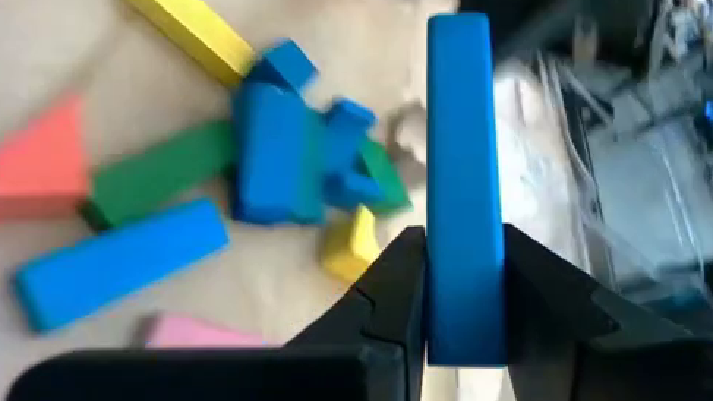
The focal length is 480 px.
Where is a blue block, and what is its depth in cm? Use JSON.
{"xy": [85, 275], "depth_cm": 17.4}
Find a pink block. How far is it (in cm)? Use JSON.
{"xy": [179, 332], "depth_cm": 19.0}
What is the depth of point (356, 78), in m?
0.357
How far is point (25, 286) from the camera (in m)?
0.161
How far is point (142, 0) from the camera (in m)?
0.238
